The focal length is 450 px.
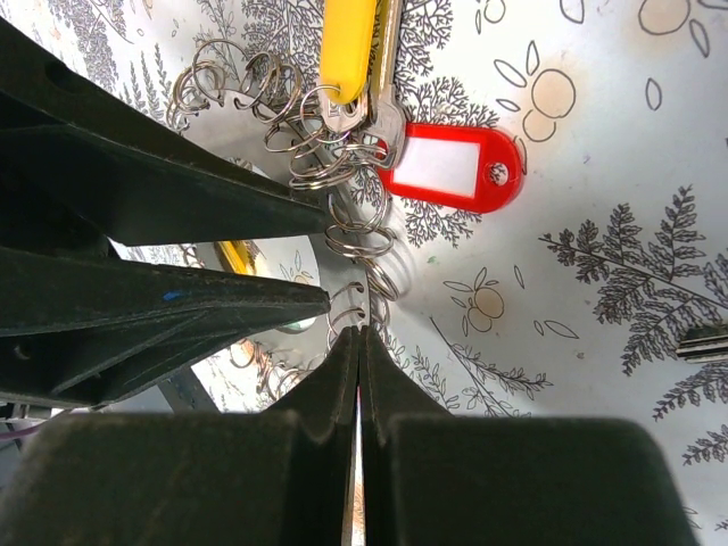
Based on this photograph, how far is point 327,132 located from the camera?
6.07 inches

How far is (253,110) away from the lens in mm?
177

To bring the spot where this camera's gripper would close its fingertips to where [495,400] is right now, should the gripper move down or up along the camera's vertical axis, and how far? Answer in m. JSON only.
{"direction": "down", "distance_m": 0.021}

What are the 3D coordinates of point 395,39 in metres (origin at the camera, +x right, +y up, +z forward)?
(0.009, 0.066, 0.123)

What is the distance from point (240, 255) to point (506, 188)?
0.509 ft

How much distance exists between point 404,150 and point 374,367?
0.068 meters

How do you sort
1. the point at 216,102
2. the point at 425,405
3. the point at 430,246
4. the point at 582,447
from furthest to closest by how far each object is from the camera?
the point at 216,102 > the point at 430,246 > the point at 425,405 > the point at 582,447

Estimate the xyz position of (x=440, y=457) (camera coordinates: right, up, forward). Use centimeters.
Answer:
(0.5, -1.3, 3.2)

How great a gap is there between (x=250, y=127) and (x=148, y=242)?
62mm

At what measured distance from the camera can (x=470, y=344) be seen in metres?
0.146

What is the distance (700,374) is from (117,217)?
16.2 cm

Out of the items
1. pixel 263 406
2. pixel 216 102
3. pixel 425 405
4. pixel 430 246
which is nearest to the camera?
pixel 425 405

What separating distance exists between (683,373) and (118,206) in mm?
156

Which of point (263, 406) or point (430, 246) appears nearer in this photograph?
point (430, 246)

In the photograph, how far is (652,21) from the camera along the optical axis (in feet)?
0.279

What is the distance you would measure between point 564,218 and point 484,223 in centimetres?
2.3

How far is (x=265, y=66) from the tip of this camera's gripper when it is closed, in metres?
0.107

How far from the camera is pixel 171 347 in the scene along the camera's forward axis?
140 millimetres

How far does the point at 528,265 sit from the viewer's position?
0.122 m

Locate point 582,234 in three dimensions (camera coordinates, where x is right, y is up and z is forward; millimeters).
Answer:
(53, 11, 108)

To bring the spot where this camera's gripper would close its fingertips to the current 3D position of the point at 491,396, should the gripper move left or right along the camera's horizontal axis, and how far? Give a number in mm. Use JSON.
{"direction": "right", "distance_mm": 43}

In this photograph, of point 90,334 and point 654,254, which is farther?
point 90,334

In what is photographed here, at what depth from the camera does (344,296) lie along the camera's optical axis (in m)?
0.178

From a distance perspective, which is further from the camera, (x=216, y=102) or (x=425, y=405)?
(x=216, y=102)

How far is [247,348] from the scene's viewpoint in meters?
0.271

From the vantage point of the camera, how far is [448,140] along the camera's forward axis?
12.3cm

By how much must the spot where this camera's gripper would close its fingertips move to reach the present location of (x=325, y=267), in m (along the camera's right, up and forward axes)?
(-0.014, 0.023, 0.032)
